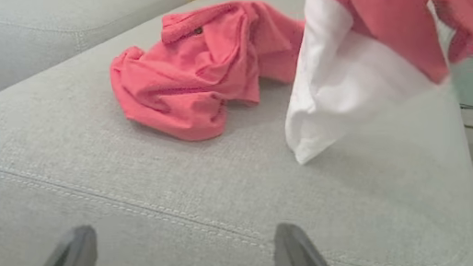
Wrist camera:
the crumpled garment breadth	11.4cm
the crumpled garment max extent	18.0cm
